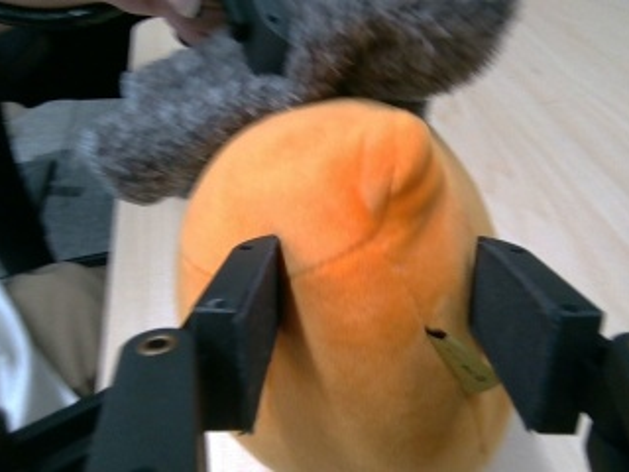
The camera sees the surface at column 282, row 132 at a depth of 12.0 cm.
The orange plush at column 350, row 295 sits 10.8 cm from the camera.
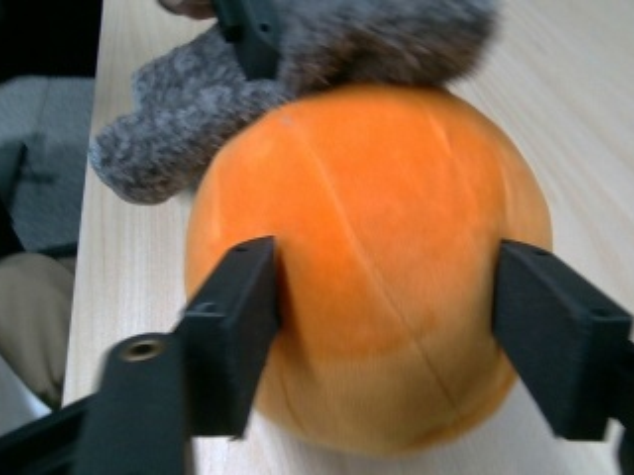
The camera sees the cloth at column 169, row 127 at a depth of 15.2 cm.
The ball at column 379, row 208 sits 9.1 cm from the camera.
